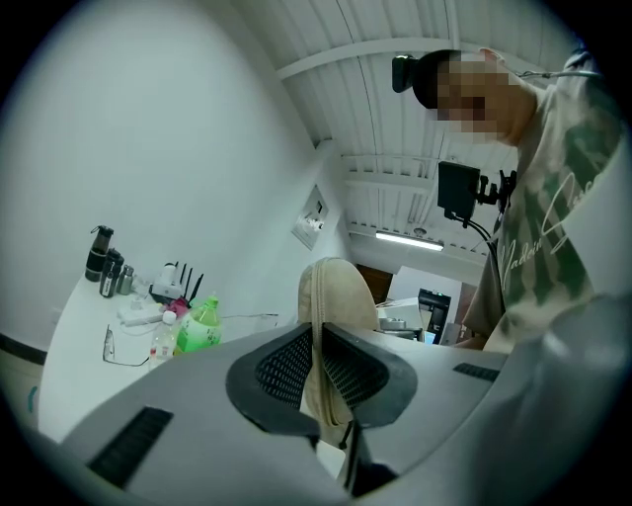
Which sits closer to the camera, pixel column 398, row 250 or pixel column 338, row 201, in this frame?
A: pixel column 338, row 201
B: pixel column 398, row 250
A: pixel column 338, row 201
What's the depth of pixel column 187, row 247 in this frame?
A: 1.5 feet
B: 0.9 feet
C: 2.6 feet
C: 2.6 feet
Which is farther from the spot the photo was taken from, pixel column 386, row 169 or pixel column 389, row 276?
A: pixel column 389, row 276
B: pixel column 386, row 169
A: pixel column 389, row 276
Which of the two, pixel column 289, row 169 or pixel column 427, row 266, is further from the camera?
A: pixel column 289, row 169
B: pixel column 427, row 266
B: pixel column 427, row 266
